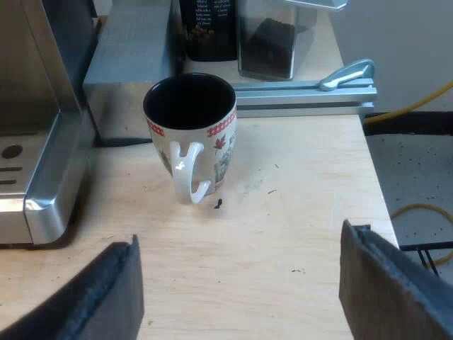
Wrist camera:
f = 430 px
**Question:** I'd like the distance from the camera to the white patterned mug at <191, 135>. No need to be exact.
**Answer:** Approximately 36 cm

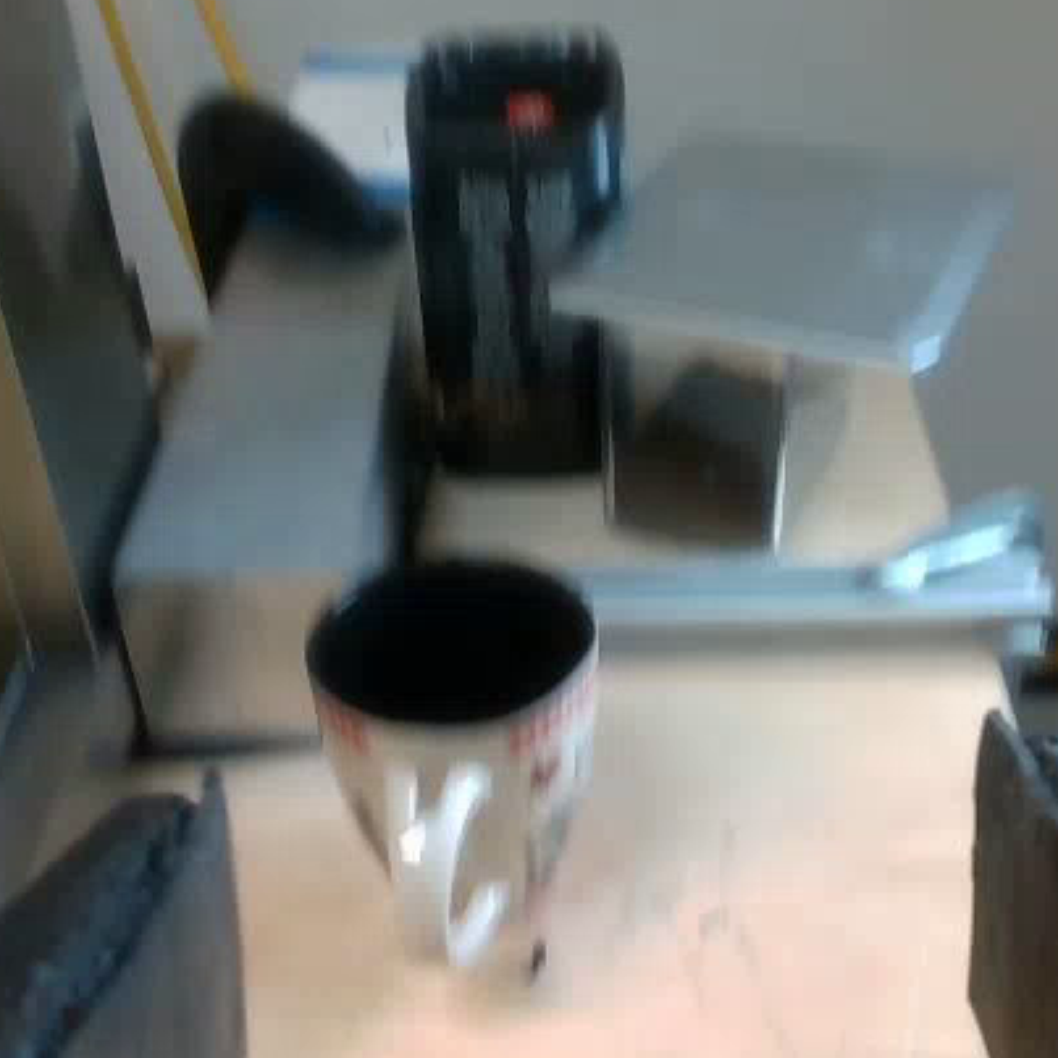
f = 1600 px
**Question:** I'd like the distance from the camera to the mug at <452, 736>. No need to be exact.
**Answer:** Approximately 42 cm

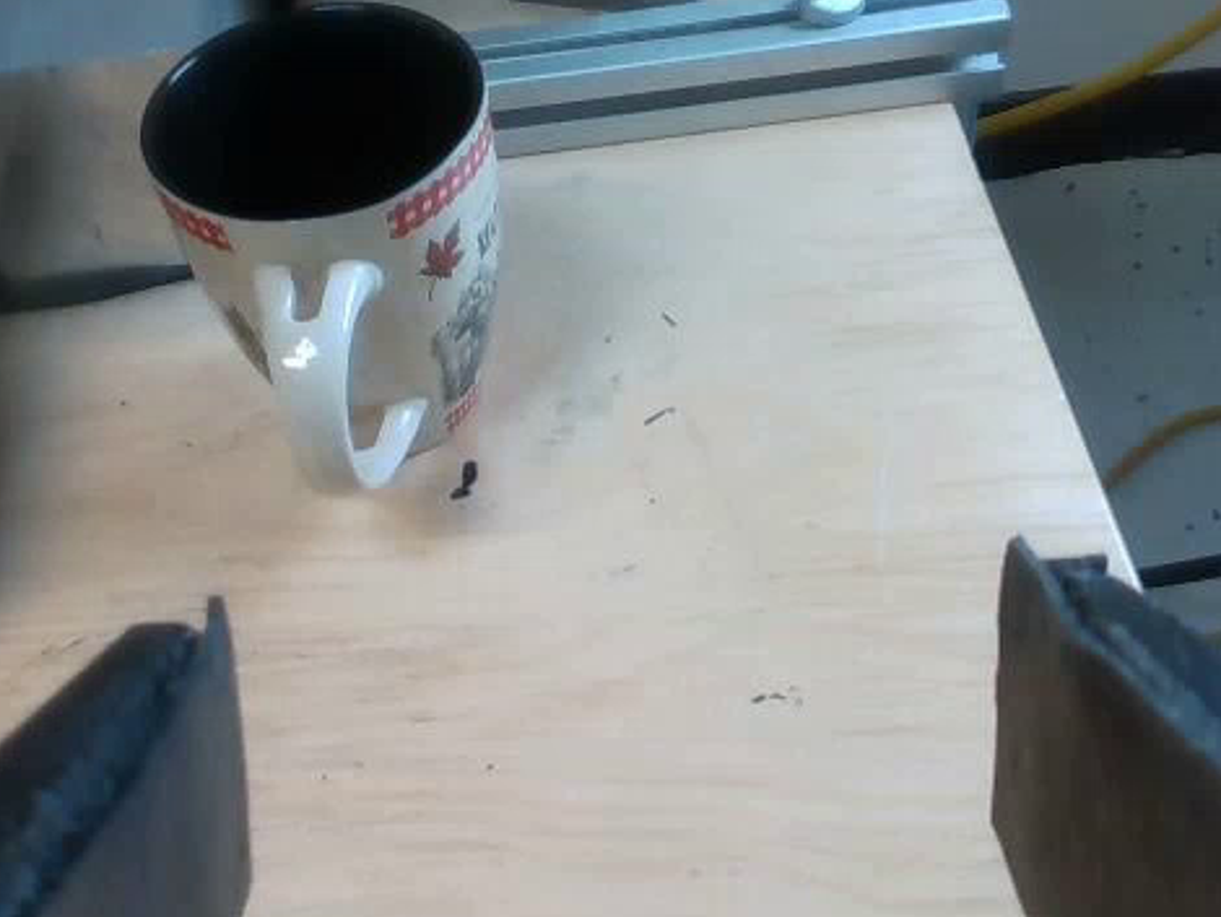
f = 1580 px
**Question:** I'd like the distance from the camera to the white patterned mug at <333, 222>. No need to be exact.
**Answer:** Approximately 35 cm

